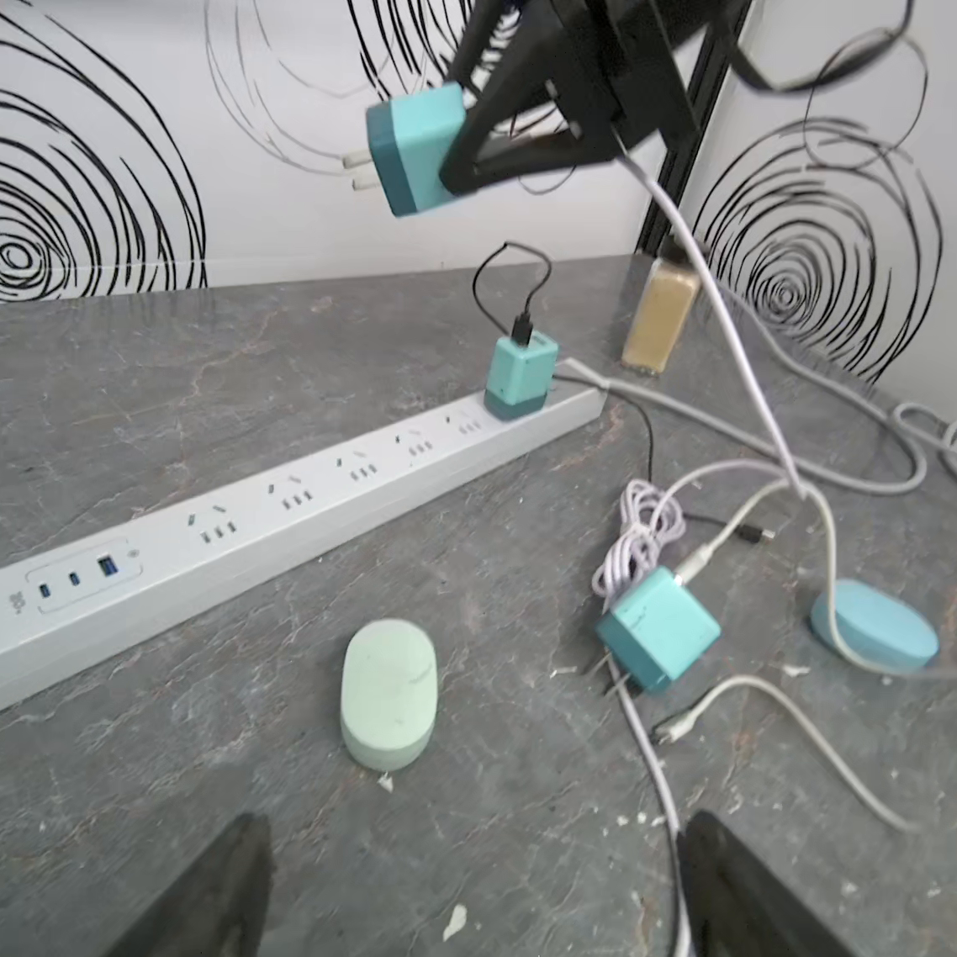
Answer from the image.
Question: If the next step is grabbing the white power strip at 226,561, which way, left or right in the camera image, should the gripper head?
Answer: Left

Question: Which horizontal direction in the image must a gripper holding the white power strip at 226,561 go to deliver it to the teal charger at 417,160, right or left?
Answer: Right

